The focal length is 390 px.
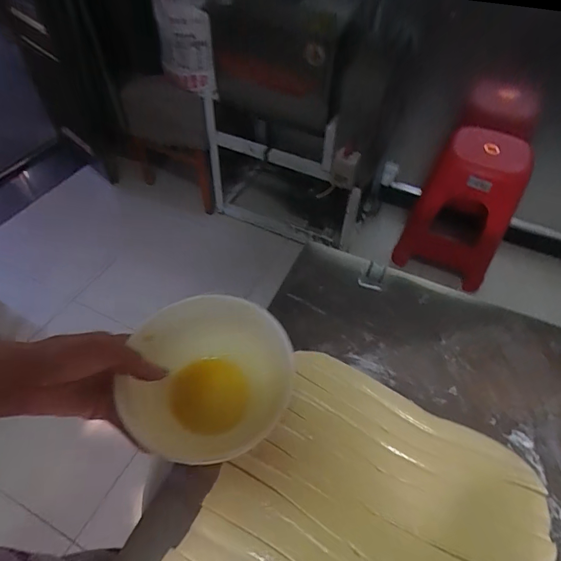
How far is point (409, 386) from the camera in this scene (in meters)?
0.535

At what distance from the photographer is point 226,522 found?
0.418 m

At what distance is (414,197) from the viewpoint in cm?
204.8

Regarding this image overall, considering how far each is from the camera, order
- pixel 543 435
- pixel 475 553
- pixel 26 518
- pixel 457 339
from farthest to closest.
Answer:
pixel 26 518, pixel 457 339, pixel 543 435, pixel 475 553

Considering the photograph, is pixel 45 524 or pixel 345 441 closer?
pixel 345 441

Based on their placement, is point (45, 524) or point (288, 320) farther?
point (45, 524)

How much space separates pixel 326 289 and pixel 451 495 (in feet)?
1.075

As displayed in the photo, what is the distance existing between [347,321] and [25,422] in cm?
110.0

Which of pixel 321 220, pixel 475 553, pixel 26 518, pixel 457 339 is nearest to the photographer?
pixel 475 553

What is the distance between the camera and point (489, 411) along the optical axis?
1.705 feet

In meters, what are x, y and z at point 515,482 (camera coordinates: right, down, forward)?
(0.270, 0.232, 0.453)

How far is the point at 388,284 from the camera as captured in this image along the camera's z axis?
0.654 meters

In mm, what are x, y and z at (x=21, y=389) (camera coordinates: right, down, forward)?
(-206, 87, 313)

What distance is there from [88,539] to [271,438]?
100.9cm

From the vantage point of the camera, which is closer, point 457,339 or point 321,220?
point 457,339

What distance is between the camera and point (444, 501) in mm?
438

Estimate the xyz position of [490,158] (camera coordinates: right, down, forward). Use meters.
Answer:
(0.811, -0.470, 1.519)

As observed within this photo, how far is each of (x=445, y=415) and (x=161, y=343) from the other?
372 millimetres

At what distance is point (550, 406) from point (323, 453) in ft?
1.055

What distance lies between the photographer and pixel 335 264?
665mm

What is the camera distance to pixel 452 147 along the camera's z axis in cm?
154.2

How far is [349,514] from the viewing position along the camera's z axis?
1.407 ft

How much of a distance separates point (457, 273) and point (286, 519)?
4.630ft
